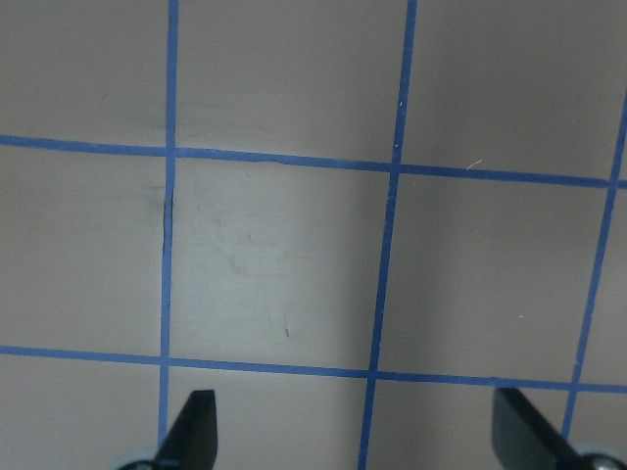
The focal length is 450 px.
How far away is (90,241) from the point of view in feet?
1.63

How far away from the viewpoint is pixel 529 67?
18.67 inches

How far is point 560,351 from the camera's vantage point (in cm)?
52.8

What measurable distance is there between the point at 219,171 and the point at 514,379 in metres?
0.41

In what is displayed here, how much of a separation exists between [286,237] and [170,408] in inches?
9.71

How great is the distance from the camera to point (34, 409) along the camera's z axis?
0.53 meters

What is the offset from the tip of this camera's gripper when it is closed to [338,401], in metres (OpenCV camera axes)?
(0.012, 0.139, 0.374)

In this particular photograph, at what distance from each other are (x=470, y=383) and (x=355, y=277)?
0.619 ft

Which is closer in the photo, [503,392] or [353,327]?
[503,392]

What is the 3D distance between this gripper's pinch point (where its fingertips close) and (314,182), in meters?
0.35

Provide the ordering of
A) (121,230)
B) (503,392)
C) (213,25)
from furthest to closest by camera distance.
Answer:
(121,230), (213,25), (503,392)

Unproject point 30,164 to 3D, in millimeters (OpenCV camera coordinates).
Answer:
(-307, -75, 483)

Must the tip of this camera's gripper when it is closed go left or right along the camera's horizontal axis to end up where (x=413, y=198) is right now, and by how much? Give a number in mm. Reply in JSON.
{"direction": "right", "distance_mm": 93}

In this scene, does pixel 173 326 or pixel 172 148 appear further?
pixel 173 326

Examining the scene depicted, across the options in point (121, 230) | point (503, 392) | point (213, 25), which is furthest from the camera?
point (121, 230)

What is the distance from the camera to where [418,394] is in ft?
1.75

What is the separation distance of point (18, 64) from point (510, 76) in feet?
1.68

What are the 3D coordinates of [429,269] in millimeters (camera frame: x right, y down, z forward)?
(126, 40, 510)

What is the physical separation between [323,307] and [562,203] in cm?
28.9

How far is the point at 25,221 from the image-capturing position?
49.3 centimetres

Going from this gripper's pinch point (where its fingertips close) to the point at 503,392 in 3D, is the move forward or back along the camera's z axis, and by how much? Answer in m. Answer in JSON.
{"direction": "back", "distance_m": 0.021}

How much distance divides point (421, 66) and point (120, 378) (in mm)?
484

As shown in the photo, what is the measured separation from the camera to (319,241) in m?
0.50

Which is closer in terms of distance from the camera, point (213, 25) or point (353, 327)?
point (213, 25)

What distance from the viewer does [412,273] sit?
510 mm

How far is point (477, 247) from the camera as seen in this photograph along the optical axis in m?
0.51

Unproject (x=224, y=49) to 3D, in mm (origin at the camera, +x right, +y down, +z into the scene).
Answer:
(-96, -191, 467)
